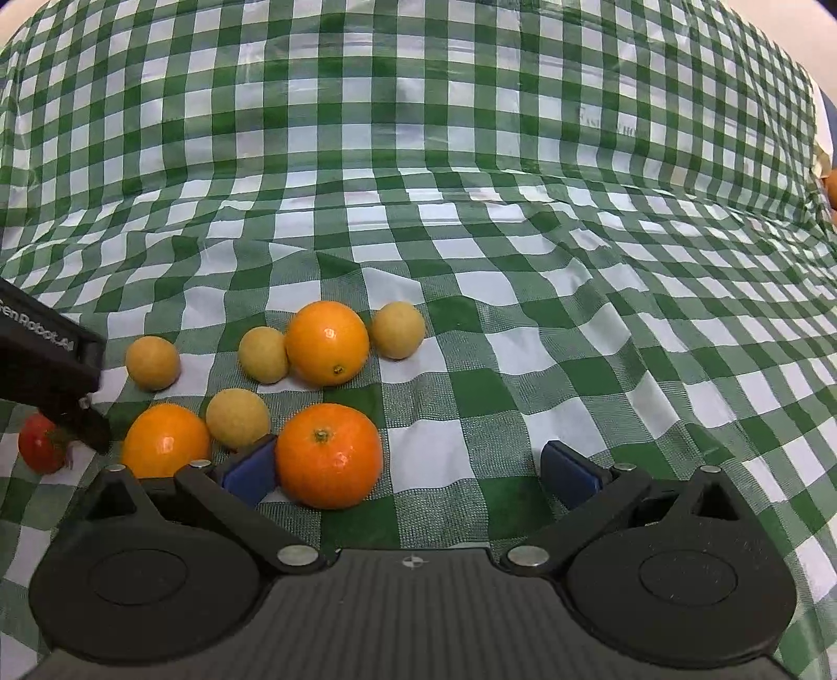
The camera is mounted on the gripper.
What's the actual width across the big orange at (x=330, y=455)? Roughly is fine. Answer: around 4 cm
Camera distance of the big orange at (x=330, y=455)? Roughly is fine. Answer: around 12 cm
